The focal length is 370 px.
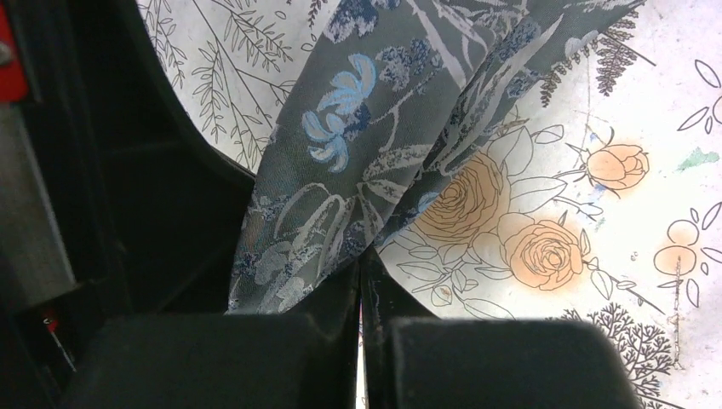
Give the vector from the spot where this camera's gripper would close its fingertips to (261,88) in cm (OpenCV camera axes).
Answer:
(-4.2, -6.8, 0.2)

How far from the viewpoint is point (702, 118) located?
11.9cm

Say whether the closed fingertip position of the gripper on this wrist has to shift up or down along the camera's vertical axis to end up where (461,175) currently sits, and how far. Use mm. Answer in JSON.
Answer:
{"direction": "up", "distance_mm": 31}

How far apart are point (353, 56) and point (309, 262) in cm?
5.6

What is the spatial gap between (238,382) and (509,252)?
12.8cm

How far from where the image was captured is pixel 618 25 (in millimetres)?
120

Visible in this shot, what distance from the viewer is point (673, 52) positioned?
118mm

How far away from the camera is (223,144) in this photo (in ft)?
0.524

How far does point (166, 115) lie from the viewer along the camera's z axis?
71 millimetres

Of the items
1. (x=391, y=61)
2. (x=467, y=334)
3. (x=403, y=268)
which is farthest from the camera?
(x=403, y=268)

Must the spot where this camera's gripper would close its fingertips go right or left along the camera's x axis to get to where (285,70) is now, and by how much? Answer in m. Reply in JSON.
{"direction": "left", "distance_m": 0.031}

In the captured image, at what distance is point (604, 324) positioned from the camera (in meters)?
0.137

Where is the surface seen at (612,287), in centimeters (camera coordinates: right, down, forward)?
(9.1, 2.9, 13.4)

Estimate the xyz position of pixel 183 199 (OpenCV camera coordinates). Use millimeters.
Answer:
(-43, -2, 88)

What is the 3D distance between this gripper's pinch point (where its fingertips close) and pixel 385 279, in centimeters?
4.6

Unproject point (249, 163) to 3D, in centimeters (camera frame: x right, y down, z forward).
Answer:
(-4.9, -2.0, 15.8)

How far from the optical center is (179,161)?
0.081 m

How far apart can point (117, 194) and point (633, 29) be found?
0.155 metres

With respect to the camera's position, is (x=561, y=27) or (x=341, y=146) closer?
(x=341, y=146)

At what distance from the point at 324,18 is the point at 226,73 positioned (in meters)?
0.047

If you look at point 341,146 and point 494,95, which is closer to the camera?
point 341,146

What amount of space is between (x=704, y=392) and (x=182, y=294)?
7.11 inches

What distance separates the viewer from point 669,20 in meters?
0.117

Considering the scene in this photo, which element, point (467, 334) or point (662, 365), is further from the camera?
point (662, 365)

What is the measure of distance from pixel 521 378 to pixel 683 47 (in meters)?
0.141

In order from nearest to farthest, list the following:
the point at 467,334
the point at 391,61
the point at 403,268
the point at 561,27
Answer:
the point at 467,334 → the point at 391,61 → the point at 561,27 → the point at 403,268

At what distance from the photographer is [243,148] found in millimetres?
158
